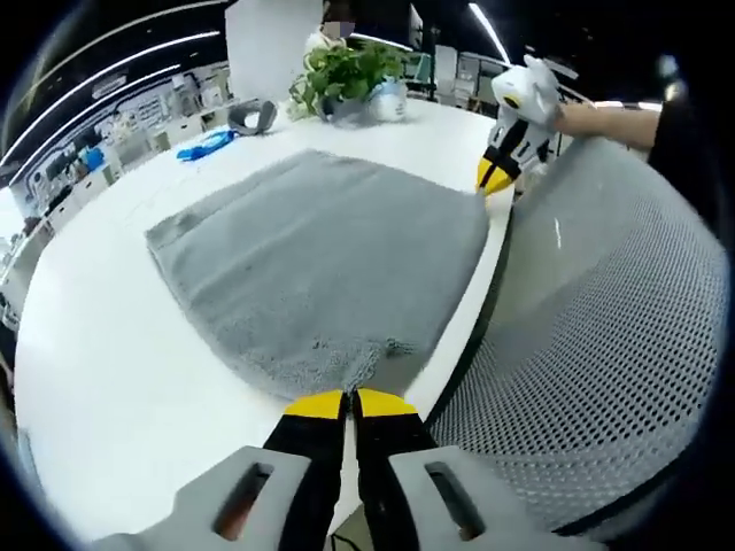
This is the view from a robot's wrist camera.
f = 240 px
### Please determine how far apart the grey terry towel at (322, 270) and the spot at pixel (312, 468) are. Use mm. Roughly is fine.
169 mm or so.

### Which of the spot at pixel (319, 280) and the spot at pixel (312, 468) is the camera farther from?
The spot at pixel (319, 280), by depth.

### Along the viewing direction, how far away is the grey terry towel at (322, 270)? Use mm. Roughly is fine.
The depth is 208 mm.

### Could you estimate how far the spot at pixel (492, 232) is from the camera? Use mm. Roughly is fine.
Looks like 269 mm.

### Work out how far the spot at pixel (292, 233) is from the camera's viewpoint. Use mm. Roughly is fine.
It's 242 mm away.

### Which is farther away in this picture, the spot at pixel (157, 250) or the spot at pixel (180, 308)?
My answer is the spot at pixel (157, 250).

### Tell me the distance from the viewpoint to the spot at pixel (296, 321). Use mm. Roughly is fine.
Roughly 171 mm from the viewpoint.

